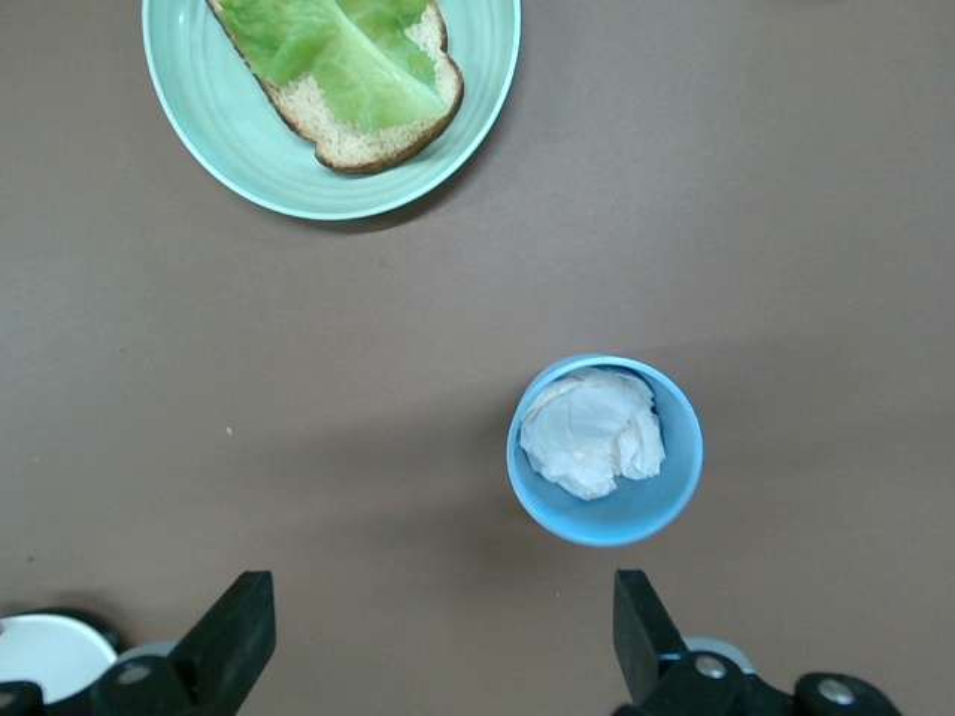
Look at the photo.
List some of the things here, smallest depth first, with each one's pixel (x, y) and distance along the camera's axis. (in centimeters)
blue bowl: [637, 510], 25.8 cm
green lettuce leaf: [370, 75], 27.5 cm
bread slice: [343, 148], 31.2 cm
light green plate: [205, 90], 31.9 cm

